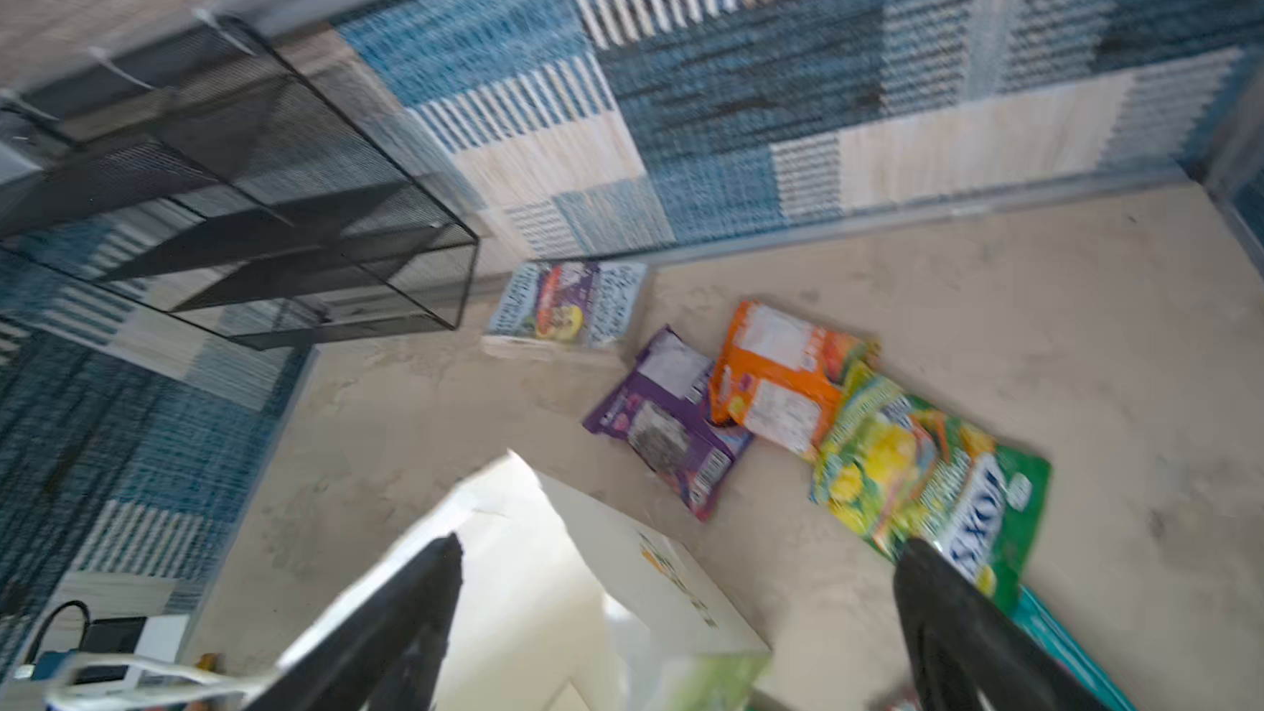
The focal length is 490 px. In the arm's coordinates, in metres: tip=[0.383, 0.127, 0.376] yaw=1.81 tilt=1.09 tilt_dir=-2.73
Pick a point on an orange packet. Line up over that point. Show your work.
Orange packet: pixel (782, 366)
Going straight down, the gripper lands at: (818, 629)
Offset right in the picture ≈ 0.002 m
Offset up in the picture ≈ 0.199 m
Picture right, in the arm's axes = (cos(yaw), sin(yaw)) = (cos(1.81), sin(1.81)) = (-0.237, 0.972)
Picture up, in the arm's axes = (-sin(yaw), cos(yaw)) = (-0.972, -0.237)
Move = offset right × picture right + offset up × picture up = 0.002 × (-0.237, 0.972) + 0.199 × (-0.972, -0.237) = (-0.194, -0.045) m
Goal = tip + move = (0.383, 0.127) + (-0.194, -0.045) = (0.189, 0.082) m
Distance to move = √((-0.194)² + (-0.045)²) = 0.199 m
Lined up before moving (within 0.02 m)? 0.199 ≥ 0.02, so no
